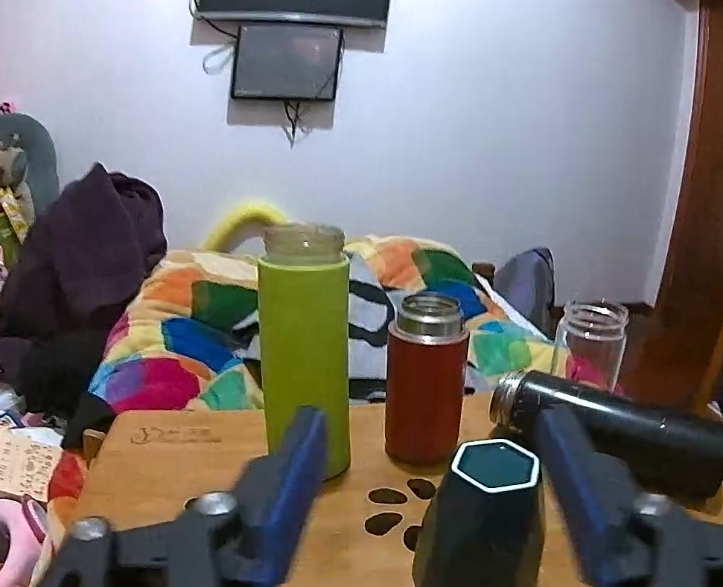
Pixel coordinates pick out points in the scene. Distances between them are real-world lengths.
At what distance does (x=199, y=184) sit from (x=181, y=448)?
156.2 cm

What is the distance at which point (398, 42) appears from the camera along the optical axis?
5.425 ft

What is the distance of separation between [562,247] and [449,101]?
0.94m

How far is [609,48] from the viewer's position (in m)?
1.79

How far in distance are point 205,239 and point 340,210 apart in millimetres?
576

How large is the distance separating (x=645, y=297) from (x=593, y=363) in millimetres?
2496

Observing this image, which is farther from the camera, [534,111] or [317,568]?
[534,111]

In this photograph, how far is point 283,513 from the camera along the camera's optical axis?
81 mm

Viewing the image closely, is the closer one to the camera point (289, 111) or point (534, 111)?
point (289, 111)

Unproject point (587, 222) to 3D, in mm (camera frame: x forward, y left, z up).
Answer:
(2109, -1137, 373)

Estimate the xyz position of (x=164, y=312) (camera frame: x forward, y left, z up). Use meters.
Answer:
(0.792, 0.366, -0.033)

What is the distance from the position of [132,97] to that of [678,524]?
1950mm

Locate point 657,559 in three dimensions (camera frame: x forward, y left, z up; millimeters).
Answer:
(54, -47, -45)

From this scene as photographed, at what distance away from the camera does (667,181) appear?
6.966 feet

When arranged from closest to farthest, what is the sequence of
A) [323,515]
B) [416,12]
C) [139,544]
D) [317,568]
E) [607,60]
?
[139,544] < [317,568] < [323,515] < [416,12] < [607,60]

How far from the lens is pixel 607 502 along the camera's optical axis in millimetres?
73

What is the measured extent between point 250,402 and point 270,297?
0.37 metres

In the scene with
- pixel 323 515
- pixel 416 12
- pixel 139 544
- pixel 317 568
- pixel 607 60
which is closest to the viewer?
pixel 139 544

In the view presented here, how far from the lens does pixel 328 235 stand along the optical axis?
29.4cm

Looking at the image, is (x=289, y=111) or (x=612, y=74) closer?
(x=289, y=111)

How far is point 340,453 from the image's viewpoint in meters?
0.33

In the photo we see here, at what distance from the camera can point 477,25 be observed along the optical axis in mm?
1670

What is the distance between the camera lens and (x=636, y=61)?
1.83 m
